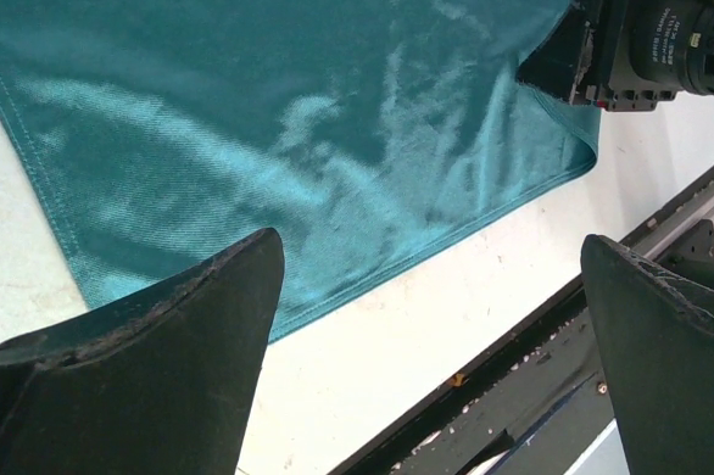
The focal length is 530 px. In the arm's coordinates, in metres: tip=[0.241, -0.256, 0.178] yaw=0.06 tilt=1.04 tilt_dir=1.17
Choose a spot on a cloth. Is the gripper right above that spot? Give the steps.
Cloth: at (246, 48)
Going straight down, the gripper lands at: (246, 219)
Gap right in the picture ≈ 0.000 m
Gap up in the picture ≈ 0.093 m
Picture right, in the arm's axes = (cos(yaw), sin(yaw)) = (cos(0.06), sin(0.06)) = (0.998, 0.060)
Picture up, in the arm's axes = (-sin(yaw), cos(yaw)) = (-0.060, 0.998)
Move = gap right · picture right + gap up · picture up = 0.000 · (0.998, 0.060) + 0.093 · (-0.060, 0.998) = (-0.006, 0.093) m
Goal = tip + move = (0.241, -0.256) + (-0.006, 0.093) = (0.235, -0.163) m
Length of the move = √((-0.006)² + 0.093²) = 0.093 m
Lined up (within 0.02 m)? 0.093 ≥ 0.02, so no
